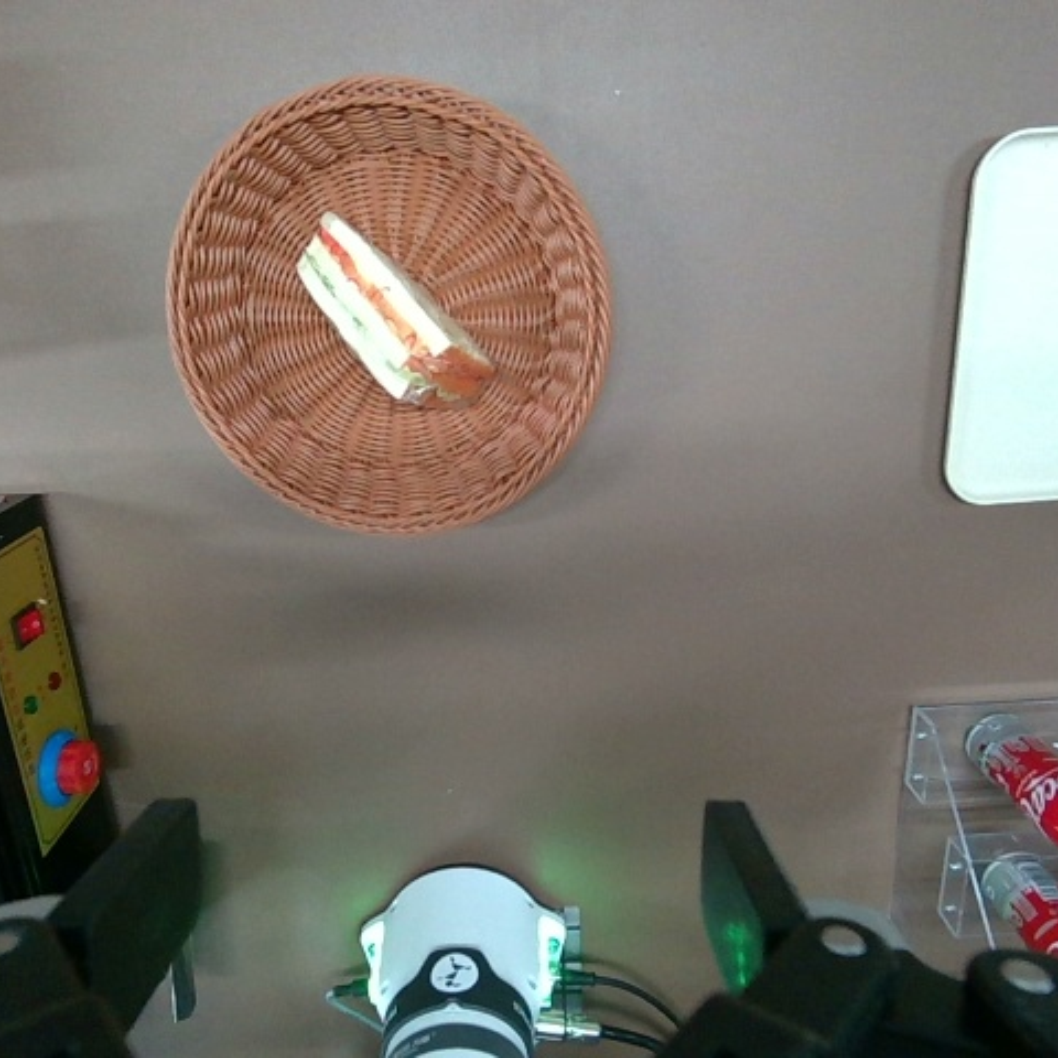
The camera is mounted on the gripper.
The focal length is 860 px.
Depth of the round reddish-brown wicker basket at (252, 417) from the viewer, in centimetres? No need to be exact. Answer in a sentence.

Seen from the camera, the round reddish-brown wicker basket at (252, 417) lies at a depth of 61 centimeters.

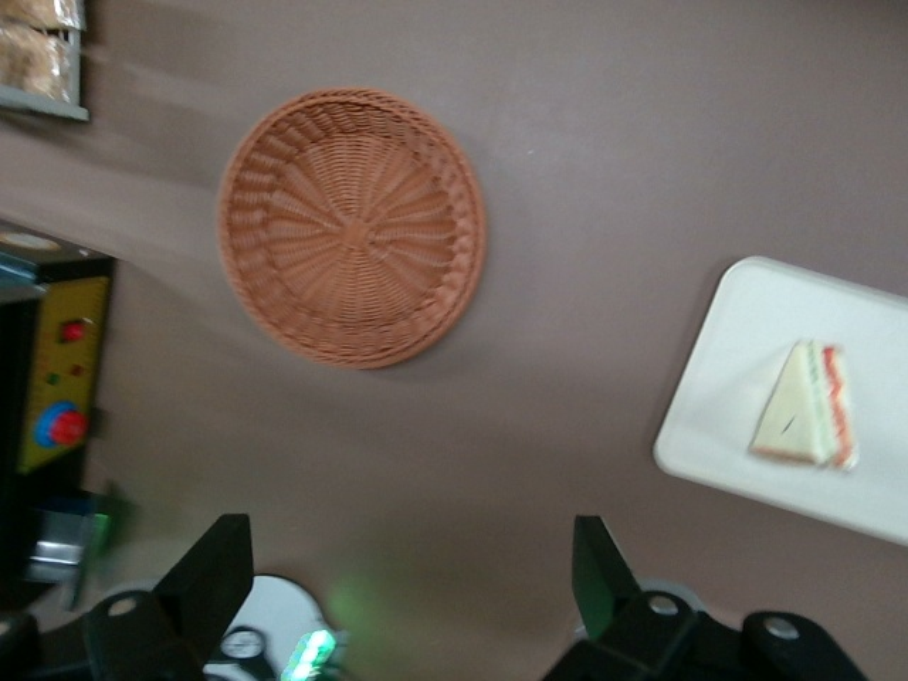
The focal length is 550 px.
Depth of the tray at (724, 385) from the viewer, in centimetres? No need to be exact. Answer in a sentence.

Seen from the camera, the tray at (724, 385) lies at a depth of 64 centimeters.

